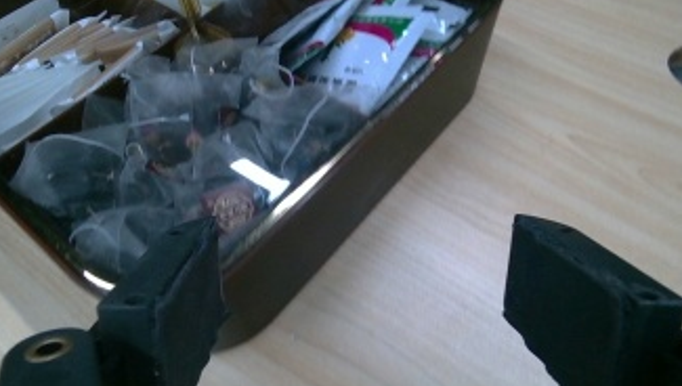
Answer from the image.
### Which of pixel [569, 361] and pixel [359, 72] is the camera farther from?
Pixel [359, 72].

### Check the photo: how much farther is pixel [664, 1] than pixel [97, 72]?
10.8 centimeters.

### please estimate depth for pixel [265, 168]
19.1 centimeters.

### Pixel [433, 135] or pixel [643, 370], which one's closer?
Pixel [643, 370].

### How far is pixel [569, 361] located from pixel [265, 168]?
13.8 centimeters.

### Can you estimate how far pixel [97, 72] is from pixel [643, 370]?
24.2 centimeters.

